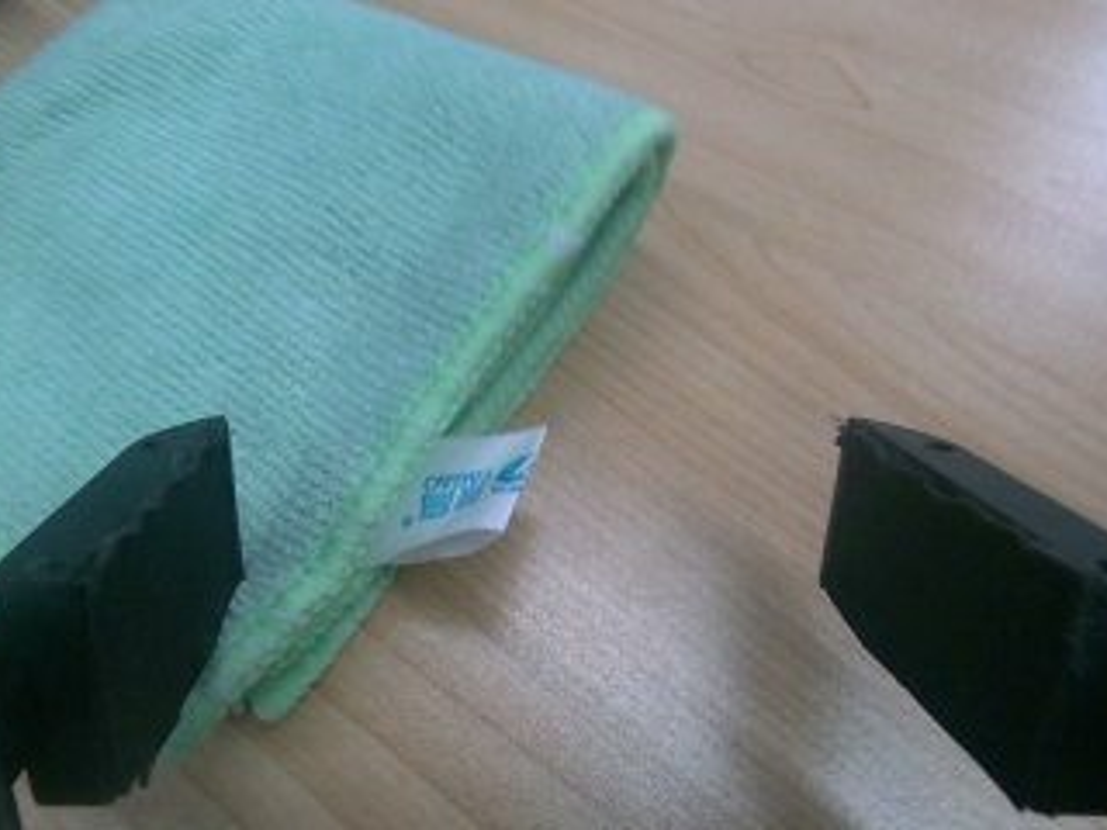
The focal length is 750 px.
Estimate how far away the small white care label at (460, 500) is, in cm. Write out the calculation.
Real size ≈ 1.2 cm
Opposite edges: (419, 475), (504, 528)
Size in the image = √((504 − 419)² + (528 − 475)²) = 100 px
Distance = focal length × real size ÷ size in the image = 750 × 1.2 ÷ 100 = 9.0 cm
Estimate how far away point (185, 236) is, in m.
0.120
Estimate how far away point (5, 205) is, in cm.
13.3
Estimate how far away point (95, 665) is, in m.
0.061
